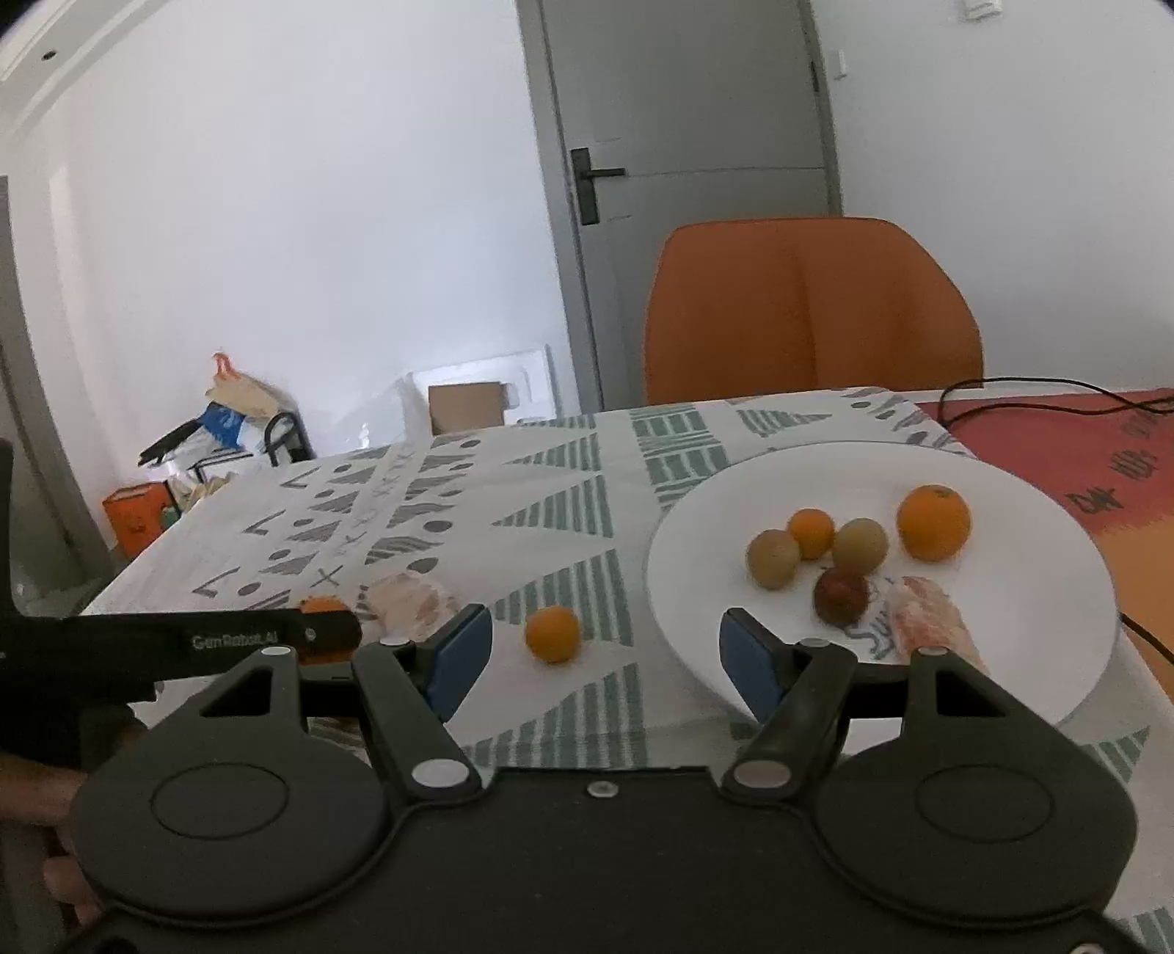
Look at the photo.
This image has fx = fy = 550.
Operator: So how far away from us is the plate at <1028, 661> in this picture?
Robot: About 15.7 centimeters.
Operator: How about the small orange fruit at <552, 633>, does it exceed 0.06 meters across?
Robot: No.
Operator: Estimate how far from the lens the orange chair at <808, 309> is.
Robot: That's 70.0 centimeters.
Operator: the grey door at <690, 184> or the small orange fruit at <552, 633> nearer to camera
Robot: The small orange fruit is nearer the lens.
